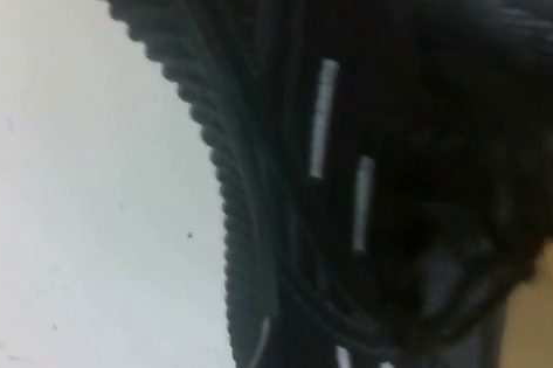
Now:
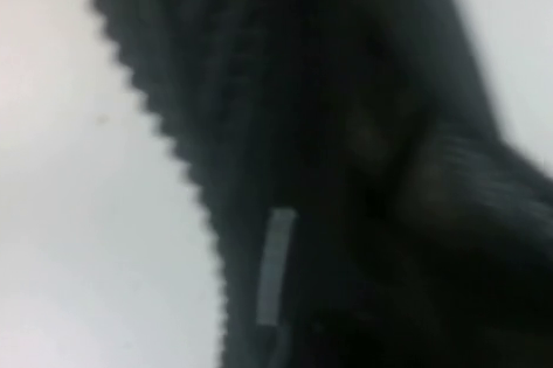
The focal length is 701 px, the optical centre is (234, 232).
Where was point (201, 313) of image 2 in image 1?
[128, 226]
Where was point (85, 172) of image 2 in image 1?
out of view
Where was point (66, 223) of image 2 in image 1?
out of view
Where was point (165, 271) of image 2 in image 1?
[83, 189]
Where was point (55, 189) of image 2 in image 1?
out of view
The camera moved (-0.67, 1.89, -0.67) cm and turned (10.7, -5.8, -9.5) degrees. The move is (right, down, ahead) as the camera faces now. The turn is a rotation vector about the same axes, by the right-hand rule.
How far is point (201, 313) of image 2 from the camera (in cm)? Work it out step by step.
In image 1: (128, 226)
Lens distortion: small
With the camera's turn undone = (128, 226) rotated by (-10.7, 5.8, 9.5) degrees = (190, 345)
Shift in y = 345 - 313 = 32 px
Pixels from centre = 345 - 232 = 113 px
Depth = (focal length * move down - pixels from centre * move ahead) / shift = (701 * 1.89 - 113 * (-0.67)) / 32 = (1324.89 - (-75.71)) / 32 = 1400.6 / 32 = 43.8 cm
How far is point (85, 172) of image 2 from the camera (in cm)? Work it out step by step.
In image 1: out of view, so can't triangulate
Estimated depth ~ 49.2 cm
